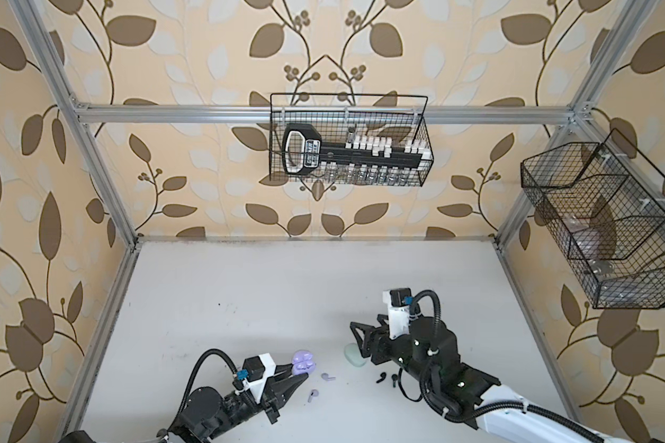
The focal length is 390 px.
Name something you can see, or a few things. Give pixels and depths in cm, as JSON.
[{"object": "black tool in basket", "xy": [304, 152], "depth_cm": 85.4}]
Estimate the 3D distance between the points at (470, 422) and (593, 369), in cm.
52.9
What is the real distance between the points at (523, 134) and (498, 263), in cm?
36.8
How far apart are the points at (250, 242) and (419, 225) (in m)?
0.532
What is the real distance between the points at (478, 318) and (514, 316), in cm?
10.2
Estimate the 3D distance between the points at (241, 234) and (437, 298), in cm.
78.5
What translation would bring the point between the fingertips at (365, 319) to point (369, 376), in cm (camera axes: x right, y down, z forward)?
3.5, 15.0, 12.8
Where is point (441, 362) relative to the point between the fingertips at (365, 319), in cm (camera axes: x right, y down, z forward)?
7.9, 4.4, -21.1
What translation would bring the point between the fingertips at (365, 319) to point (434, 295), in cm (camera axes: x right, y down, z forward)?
6.4, -6.0, -22.0
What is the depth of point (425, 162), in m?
0.846
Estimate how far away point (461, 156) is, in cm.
103.8
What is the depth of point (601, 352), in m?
0.878
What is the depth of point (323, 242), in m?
1.235
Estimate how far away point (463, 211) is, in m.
1.179
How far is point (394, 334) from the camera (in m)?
0.716
